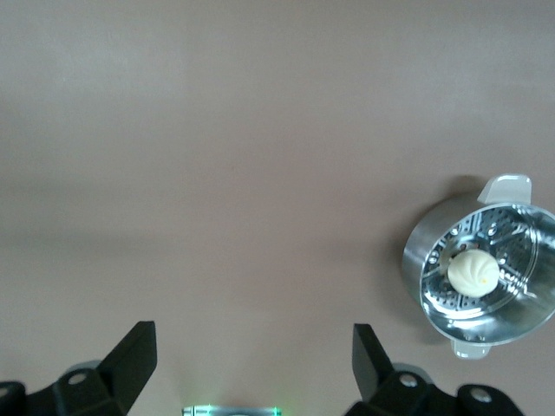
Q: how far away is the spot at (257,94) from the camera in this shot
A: 50.2 centimeters
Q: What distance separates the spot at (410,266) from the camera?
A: 54.7 centimeters
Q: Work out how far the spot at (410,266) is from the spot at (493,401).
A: 48.2 centimeters
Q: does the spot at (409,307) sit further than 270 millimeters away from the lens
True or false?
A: true
